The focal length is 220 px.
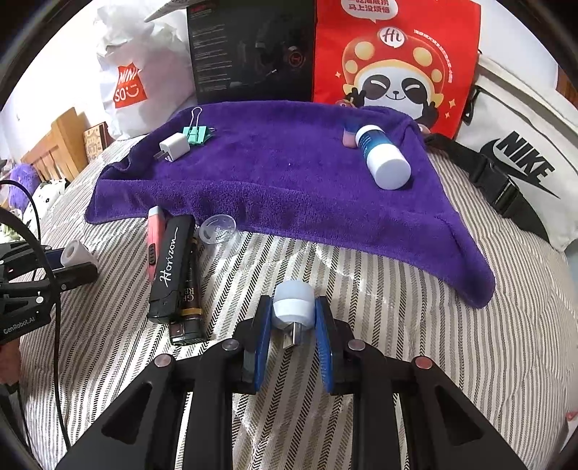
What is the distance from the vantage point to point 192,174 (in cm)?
20.6

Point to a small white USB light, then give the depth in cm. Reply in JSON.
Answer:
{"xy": [292, 306], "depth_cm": 10.6}

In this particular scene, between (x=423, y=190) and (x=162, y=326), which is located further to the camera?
(x=423, y=190)

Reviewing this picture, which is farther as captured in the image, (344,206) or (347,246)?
(347,246)

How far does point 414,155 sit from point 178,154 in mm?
267

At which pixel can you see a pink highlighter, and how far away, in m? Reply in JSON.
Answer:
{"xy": [154, 239], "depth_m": 0.141}

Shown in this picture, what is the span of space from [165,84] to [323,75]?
0.26m

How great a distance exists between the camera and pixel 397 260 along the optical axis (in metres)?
0.14

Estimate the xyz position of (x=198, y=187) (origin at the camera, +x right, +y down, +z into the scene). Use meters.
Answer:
(-0.066, -0.040, 0.140)

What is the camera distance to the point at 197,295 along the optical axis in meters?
0.12

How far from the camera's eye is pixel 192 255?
0.14 metres

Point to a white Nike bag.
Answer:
(520,159)

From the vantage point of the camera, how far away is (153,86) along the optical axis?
240 mm

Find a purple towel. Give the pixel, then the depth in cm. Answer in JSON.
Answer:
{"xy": [289, 174], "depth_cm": 20.1}

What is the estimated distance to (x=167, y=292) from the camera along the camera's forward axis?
0.11 m

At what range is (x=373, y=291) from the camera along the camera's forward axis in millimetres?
131

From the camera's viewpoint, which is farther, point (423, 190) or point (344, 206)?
point (423, 190)

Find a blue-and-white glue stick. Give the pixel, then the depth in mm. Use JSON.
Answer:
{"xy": [381, 157], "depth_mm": 171}

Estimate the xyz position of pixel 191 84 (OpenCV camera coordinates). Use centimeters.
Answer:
(-18.6, -29.3, 29.3)

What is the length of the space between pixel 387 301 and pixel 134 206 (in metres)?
0.23

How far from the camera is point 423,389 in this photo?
2.04 inches

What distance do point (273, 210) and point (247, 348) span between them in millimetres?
88

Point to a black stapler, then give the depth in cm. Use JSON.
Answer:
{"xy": [170, 264], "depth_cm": 12.1}
